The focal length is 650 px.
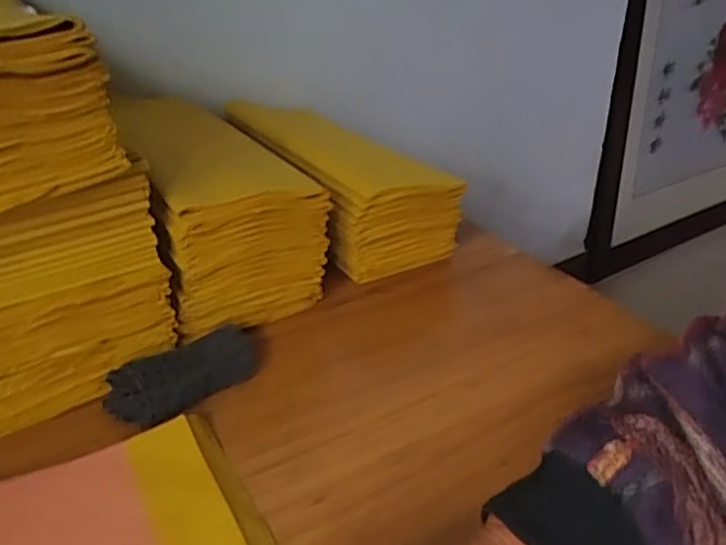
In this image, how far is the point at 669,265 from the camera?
5.533 feet

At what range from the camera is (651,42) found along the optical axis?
1.353m

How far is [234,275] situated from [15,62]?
23.1cm

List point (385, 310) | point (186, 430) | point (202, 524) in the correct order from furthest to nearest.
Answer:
point (385, 310), point (186, 430), point (202, 524)

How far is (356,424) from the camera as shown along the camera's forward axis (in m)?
0.472

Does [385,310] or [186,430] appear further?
[385,310]

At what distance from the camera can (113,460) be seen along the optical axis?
1.409 feet

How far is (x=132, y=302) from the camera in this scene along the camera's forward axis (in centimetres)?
49.0

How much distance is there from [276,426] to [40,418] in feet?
0.564

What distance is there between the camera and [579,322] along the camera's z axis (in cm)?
58.3

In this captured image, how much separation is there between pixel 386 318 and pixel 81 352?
0.254 meters

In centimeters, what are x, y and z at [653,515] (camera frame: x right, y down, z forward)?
(12.5, 10.5, 28.2)

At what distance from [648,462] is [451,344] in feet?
0.899

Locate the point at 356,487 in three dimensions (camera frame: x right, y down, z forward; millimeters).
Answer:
(-4, 138, 419)

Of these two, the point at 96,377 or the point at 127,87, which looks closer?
the point at 96,377

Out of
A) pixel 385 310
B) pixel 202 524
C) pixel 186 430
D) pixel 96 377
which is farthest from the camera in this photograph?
pixel 385 310

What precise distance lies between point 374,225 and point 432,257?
91 millimetres

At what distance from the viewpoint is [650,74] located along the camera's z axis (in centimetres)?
139.8

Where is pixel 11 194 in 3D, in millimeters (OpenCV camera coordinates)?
(-216, -48, 401)

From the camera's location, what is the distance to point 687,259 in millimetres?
1723

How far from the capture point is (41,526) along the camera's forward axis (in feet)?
1.247

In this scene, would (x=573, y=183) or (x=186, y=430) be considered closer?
(x=186, y=430)

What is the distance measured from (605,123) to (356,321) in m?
0.915
